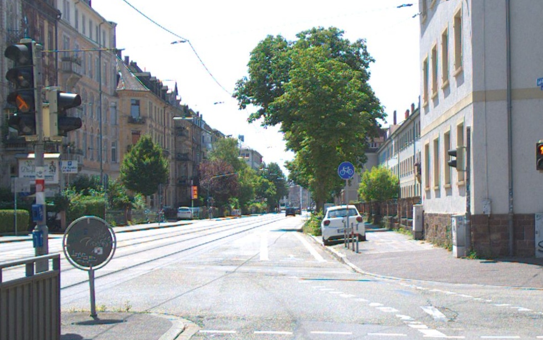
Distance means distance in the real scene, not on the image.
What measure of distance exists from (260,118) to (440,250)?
39.6 m

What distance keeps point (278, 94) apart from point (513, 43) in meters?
39.0

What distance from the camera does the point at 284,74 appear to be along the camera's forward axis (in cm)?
5992

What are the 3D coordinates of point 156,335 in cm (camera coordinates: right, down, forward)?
(-134, 185, 1053)

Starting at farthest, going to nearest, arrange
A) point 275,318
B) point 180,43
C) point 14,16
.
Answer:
point 14,16
point 180,43
point 275,318

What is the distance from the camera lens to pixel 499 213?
74.7 ft

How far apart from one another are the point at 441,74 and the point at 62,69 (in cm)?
5500

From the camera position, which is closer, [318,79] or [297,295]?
[297,295]

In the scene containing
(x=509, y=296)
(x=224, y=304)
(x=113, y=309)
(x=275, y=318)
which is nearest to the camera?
(x=275, y=318)

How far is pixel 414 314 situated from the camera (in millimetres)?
12764

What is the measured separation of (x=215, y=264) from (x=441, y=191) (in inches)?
364

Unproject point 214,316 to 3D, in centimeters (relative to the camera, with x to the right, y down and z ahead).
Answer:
(-78, 192, 1233)

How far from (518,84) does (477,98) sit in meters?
1.11

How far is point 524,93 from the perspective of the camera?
22.6 meters

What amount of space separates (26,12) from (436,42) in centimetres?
4661

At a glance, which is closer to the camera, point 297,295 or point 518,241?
point 297,295

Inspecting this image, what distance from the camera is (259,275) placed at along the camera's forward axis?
20377mm

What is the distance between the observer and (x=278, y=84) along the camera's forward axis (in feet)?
200

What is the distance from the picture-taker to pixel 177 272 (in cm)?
2065

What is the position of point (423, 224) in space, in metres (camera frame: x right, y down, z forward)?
(5.84, 1.99, 34.26)

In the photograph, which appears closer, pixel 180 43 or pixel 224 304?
pixel 224 304

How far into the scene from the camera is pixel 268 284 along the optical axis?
17922 mm

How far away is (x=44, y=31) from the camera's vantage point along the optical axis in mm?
74178
